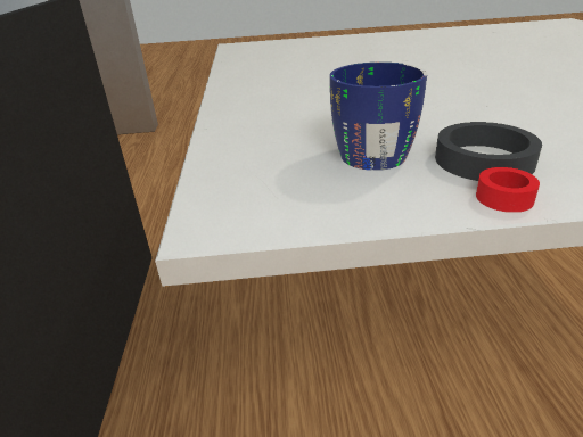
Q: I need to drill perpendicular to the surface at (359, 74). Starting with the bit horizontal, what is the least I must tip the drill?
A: 1 deg
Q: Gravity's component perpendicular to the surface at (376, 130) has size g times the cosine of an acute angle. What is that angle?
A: 84 deg
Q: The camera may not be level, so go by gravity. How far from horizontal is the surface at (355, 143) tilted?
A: 79 deg
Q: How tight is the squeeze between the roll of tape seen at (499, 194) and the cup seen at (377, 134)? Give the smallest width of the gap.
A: 0.077 m
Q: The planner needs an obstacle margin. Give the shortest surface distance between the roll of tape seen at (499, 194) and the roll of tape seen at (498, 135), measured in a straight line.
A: 0.006 m
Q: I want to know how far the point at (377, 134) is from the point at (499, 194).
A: 0.121 m
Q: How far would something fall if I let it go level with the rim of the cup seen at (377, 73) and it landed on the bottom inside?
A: 0.080 m
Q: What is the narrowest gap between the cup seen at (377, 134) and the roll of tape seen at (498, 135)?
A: 0.023 m
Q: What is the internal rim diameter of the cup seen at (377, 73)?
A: 0.087 m
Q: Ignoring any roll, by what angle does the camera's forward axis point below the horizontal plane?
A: 33 deg
